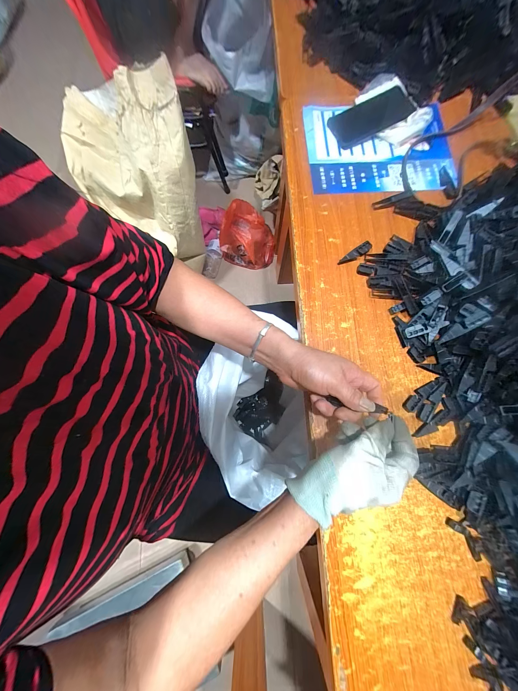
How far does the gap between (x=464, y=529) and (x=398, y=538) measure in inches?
3.60

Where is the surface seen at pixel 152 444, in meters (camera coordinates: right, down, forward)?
(-0.119, 0.110, 0.267)

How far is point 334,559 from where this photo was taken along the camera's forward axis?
318 mm

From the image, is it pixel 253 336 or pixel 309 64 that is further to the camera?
pixel 309 64

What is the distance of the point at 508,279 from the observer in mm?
318

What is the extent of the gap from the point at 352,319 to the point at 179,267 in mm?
279

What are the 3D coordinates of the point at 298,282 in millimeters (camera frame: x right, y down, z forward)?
(68, -107, 410)

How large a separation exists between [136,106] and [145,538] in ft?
2.844

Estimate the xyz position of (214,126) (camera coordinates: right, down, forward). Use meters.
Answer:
(-0.177, -0.878, 0.964)

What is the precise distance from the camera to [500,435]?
0.319m

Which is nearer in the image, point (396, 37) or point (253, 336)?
point (253, 336)

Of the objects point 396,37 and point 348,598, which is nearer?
point 348,598

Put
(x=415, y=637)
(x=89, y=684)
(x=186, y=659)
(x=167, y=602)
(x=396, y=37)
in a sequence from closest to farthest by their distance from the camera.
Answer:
(x=89, y=684) → (x=186, y=659) → (x=167, y=602) → (x=415, y=637) → (x=396, y=37)

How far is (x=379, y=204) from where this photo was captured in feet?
1.455

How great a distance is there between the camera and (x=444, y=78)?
51.4 centimetres

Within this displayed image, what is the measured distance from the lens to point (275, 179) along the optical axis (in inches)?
35.21

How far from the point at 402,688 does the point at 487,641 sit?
0.118 m

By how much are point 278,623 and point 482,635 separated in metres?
0.791

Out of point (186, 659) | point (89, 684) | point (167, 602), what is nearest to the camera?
point (89, 684)

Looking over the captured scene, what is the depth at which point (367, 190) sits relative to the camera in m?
0.463

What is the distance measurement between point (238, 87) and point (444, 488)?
43.97 inches

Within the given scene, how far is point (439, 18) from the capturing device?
48.7 cm

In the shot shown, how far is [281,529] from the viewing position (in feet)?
0.762
